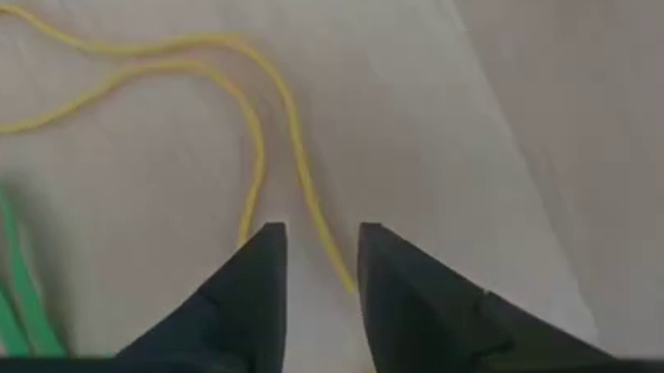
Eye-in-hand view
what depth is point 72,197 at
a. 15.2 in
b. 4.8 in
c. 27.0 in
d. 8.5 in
b
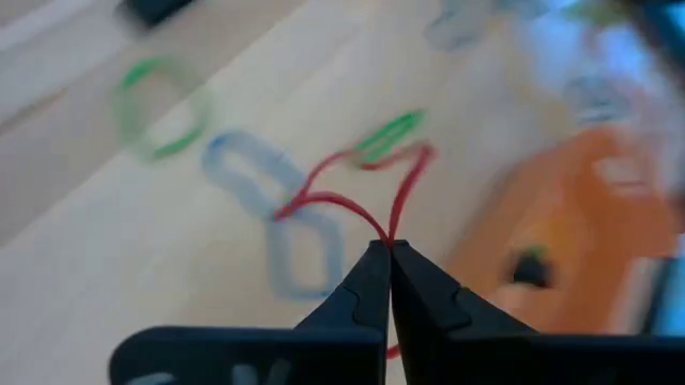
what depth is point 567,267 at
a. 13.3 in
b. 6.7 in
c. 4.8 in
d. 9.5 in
a
